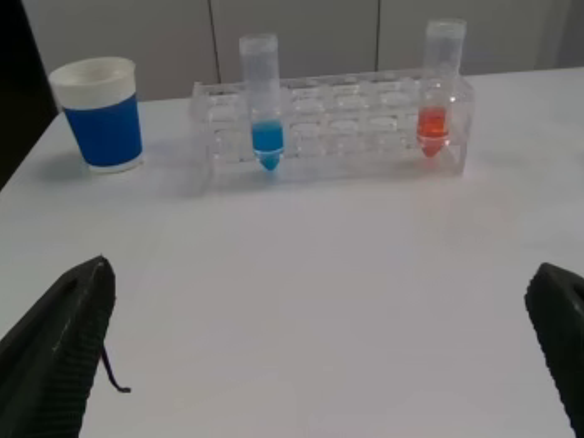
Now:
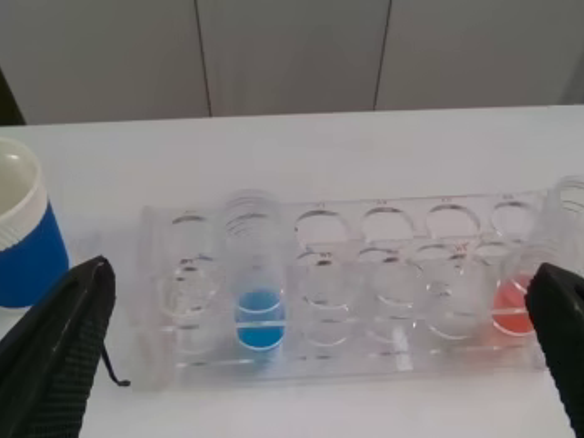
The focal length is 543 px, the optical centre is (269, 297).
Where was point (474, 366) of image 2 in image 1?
[411, 177]
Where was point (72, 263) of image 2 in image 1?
[142, 154]
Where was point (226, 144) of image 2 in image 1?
hidden
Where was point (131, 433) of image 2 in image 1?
[181, 214]
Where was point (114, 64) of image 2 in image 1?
hidden
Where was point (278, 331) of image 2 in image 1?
[277, 143]
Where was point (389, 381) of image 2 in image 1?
[353, 186]
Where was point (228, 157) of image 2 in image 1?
hidden
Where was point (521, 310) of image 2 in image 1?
[431, 123]
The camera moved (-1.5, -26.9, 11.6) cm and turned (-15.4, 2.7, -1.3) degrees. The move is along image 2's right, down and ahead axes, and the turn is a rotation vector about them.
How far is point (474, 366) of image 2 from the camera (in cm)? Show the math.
In image 1: (411, 177)
Lens distortion: small
Without the rotation = (411, 177) rotated by (15.4, -2.7, 1.3) degrees = (402, 16)
Shift in y = 16 − 366 = -350 px
Pixels from centre = 16 − 297 = -281 px
Depth = (focal length × move down − pixels from centre × move ahead) ÷ shift = (543 × (-26.9) − (-281) × 11.6) ÷ (-350) = (-14606.7 − (-3259.6)) ÷ (-350) = -11347.1 ÷ (-350) = 32.4 cm
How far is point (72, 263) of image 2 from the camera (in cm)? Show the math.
In image 1: (142, 154)
Lens distortion: small
Without the rotation = (142, 154) rotated by (15.4, -2.7, 1.3) degrees = (103, -25)
Shift in y = -25 − 263 = -288 px
Pixels from centre = -25 − 297 = -322 px
Depth = (focal length × move down − pixels from centre × move ahead) ÷ shift = (543 × (-26.9) − (-322) × 11.6) ÷ (-288) = (-14606.7 − (-3735.2)) ÷ (-288) = -10871.5 ÷ (-288) = 37.7 cm
